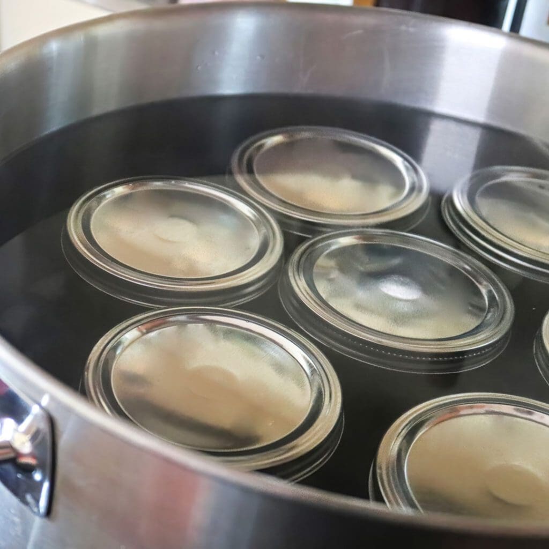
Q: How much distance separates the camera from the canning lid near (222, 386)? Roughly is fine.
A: 15 inches
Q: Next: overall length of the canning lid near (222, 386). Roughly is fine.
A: 3 inches
